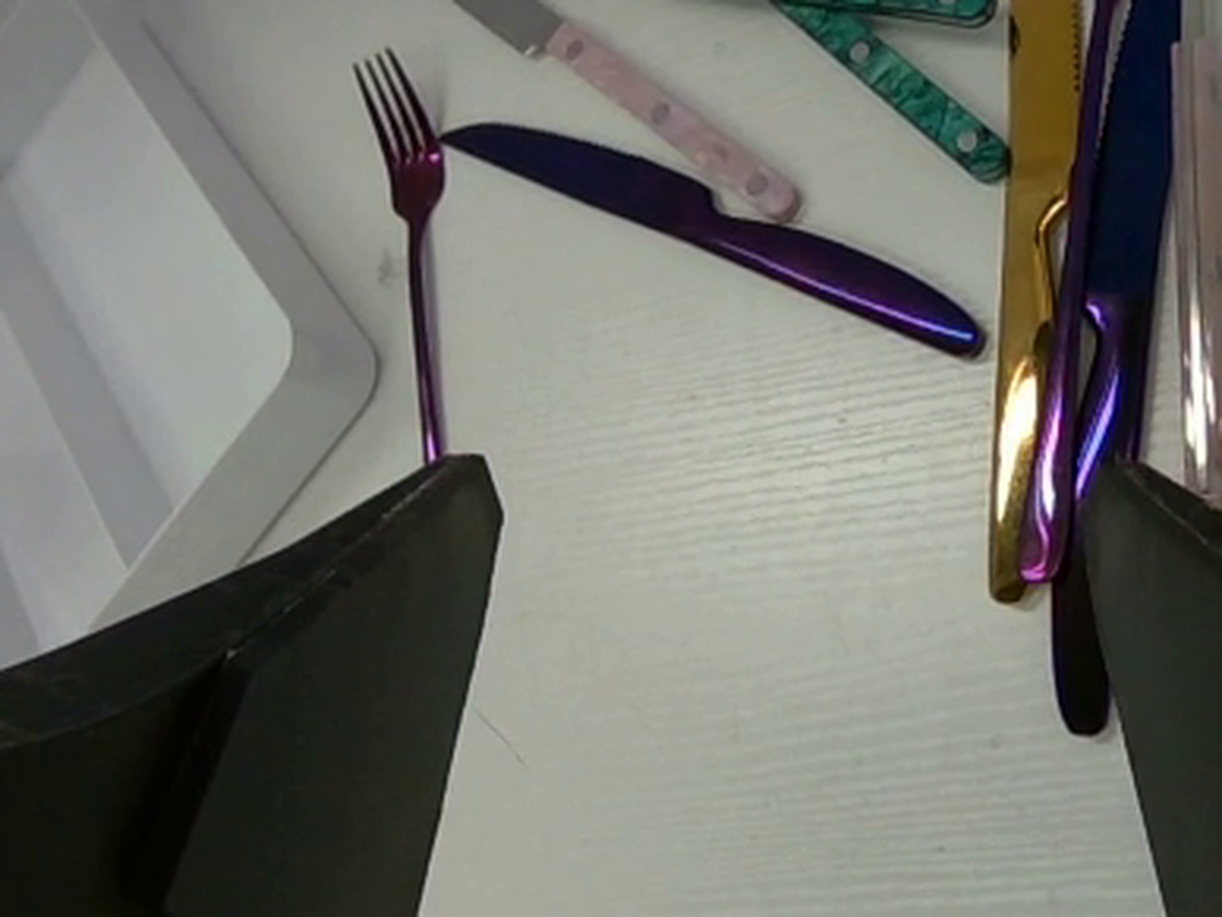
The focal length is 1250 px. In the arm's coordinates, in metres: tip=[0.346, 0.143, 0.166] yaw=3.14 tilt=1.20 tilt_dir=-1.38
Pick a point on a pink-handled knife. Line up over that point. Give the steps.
Pink-handled knife: pixel (647, 105)
Where the gripper would land: (1116, 588)
Error right in the picture ≈ -0.130 m
Error up in the picture ≈ 0.151 m
Picture right, in the arm's axes = (cos(yaw), sin(yaw)) = (cos(3.14), sin(3.14)) = (-1.000, 0.002)
Picture up, in the arm's axes = (-sin(yaw), cos(yaw)) = (-0.002, -1.000)
Move = error right × picture right + error up × picture up = -0.130 × (-1.000, 0.002) + 0.151 × (-0.002, -1.000) = (0.130, -0.151) m
Target = tip + move = (0.346, 0.143) + (0.130, -0.151) = (0.476, -0.008) m
Distance to move = √(0.130² + (-0.151)²) = 0.199 m
Lined up already (within 0.02 m)? 0.199 ≥ 0.02, so no
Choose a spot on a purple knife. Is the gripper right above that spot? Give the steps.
Purple knife: pixel (716, 228)
Where the gripper would land: (1116, 588)
Error right in the picture ≈ -0.106 m
Error up in the picture ≈ 0.107 m
Picture right, in the arm's axes = (cos(yaw), sin(yaw)) = (cos(3.14), sin(3.14)) = (-1.000, 0.002)
Picture up, in the arm's axes = (-sin(yaw), cos(yaw)) = (-0.002, -1.000)
Move = error right × picture right + error up × picture up = -0.106 × (-1.000, 0.002) + 0.107 × (-0.002, -1.000) = (0.106, -0.107) m
Target = tip + move = (0.346, 0.143) + (0.106, -0.107) = (0.452, 0.036) m
Distance to move = √(0.106² + (-0.107)²) = 0.151 m
Lined up (within 0.02 m)? 0.151 ≥ 0.02, so no
